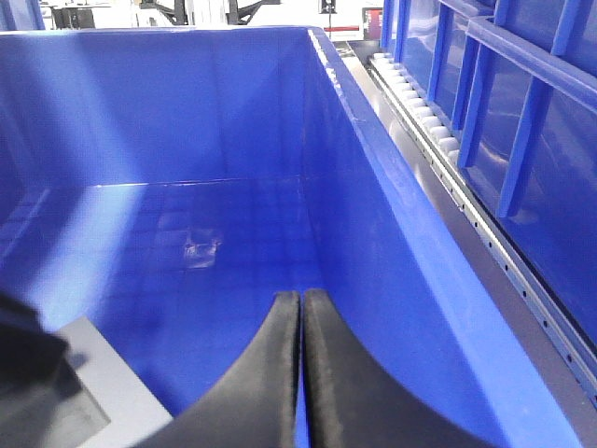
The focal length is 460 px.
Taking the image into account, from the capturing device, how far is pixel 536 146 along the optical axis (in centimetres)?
40.3

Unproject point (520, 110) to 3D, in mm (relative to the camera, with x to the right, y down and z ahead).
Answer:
(207, -92, 434)

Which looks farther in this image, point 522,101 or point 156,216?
point 156,216

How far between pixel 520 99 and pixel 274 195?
0.26 metres

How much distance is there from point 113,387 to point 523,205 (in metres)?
0.38

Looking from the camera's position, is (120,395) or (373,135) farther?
(373,135)

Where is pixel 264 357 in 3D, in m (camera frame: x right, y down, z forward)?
(-0.006, 0.027, 0.084)

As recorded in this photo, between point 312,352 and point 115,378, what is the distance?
0.571 feet

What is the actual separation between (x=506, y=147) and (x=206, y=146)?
0.32m

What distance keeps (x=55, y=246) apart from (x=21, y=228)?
0.06 meters

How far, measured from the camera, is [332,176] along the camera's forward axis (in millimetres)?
345

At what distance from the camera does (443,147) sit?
0.63 metres

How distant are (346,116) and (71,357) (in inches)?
8.10

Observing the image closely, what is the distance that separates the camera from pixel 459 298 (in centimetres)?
15.4

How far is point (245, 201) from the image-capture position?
0.51 m

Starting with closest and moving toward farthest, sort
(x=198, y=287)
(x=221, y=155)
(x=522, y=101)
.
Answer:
1. (x=198, y=287)
2. (x=522, y=101)
3. (x=221, y=155)

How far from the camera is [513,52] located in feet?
1.35

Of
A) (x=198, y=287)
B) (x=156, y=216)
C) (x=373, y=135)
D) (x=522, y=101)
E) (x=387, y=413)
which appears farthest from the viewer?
(x=156, y=216)

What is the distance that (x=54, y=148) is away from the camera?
507 mm

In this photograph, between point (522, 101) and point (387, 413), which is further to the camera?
point (522, 101)

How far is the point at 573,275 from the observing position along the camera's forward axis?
0.36 metres

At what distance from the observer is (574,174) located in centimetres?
35.4

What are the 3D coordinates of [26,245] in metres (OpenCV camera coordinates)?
(-0.259, 0.035, 0.446)
